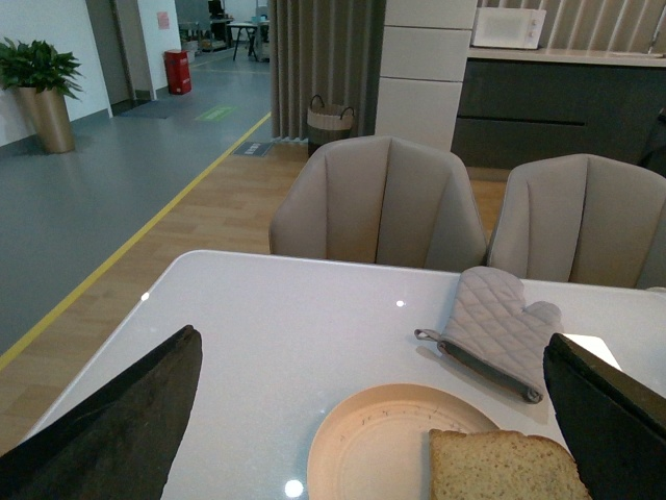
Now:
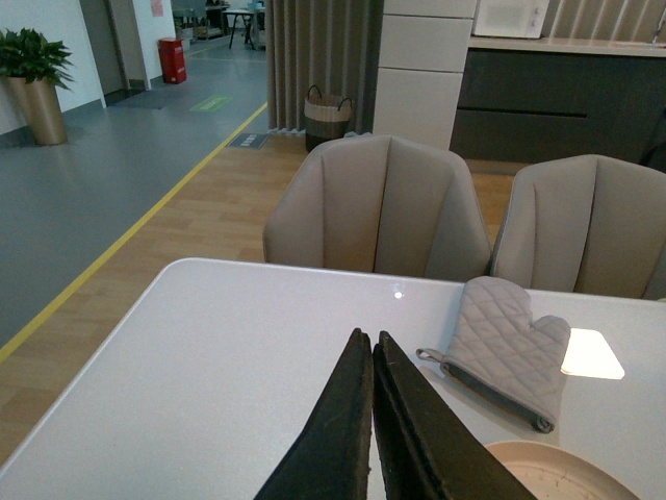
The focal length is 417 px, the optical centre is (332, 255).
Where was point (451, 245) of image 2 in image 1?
[449, 239]
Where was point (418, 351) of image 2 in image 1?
[417, 332]
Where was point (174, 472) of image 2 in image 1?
[189, 436]
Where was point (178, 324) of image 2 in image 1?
[190, 309]
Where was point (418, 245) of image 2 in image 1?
[418, 240]
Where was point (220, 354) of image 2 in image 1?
[230, 335]
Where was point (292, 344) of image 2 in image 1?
[298, 326]
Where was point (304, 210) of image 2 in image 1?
[308, 206]
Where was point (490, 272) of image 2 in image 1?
[486, 263]
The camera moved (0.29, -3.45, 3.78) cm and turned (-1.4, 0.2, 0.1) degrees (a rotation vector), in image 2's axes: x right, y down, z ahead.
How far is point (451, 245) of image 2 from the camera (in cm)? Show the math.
In image 1: (449, 239)
Lens distortion: small
With the camera's turn undone = (449, 239) rotated by (1.4, -0.2, -0.1) degrees = (448, 229)
Parallax in y = 229 - 245 = -16 px
Pixels from centre = 229 - 255 = -26 px
Depth = (focal length * move down - pixels from centre * move ahead) / parallax = (417 * (-3.45) - (-26) * 3.78) / (-16) = (-1438.65 - (-98.28)) / (-16) = -1340.37 / (-16) = 83.8 cm
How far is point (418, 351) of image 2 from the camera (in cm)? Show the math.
In image 1: (417, 332)
Lens distortion: small
With the camera's turn undone = (417, 332) rotated by (1.4, -0.2, -0.1) degrees = (415, 321)
Parallax in y = 321 - 351 = -30 px
Pixels from centre = 321 - 255 = 66 px
Depth = (focal length * move down - pixels from centre * move ahead) / parallax = (417 * (-3.45) - 66 * 3.78) / (-30) = (-1438.65 - 249.48) / (-30) = -1688.13 / (-30) = 56.3 cm
